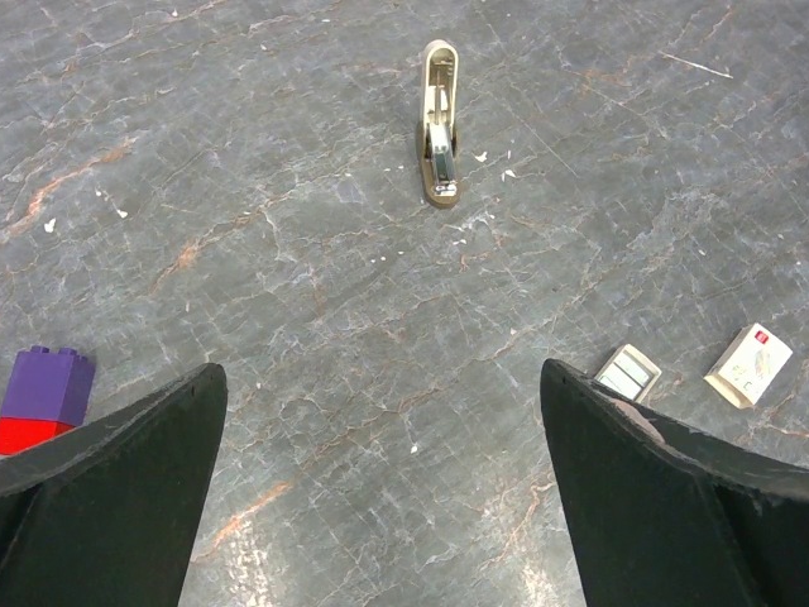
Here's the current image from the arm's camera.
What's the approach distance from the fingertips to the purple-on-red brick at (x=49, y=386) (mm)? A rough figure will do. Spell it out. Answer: Seventy-nine millimetres
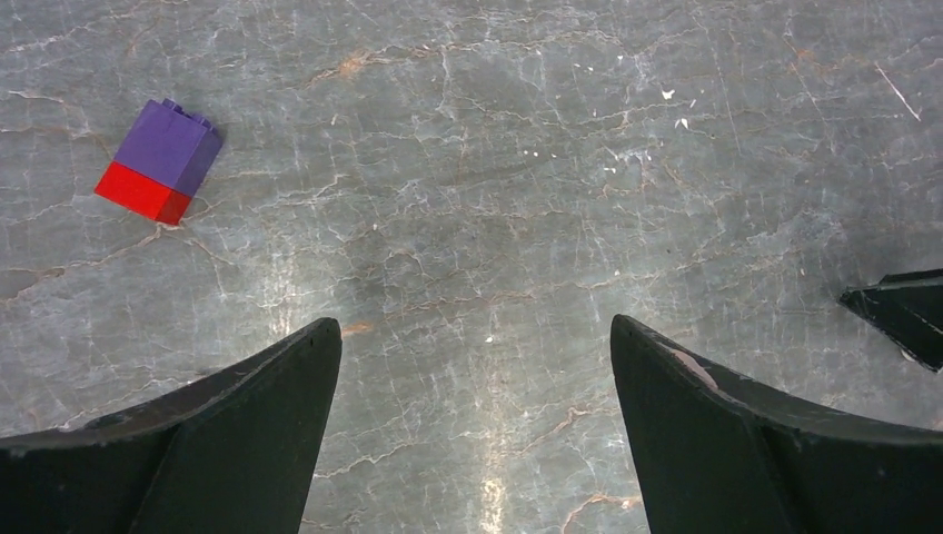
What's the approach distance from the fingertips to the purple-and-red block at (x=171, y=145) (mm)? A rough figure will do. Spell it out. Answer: One hundred thirty-two millimetres
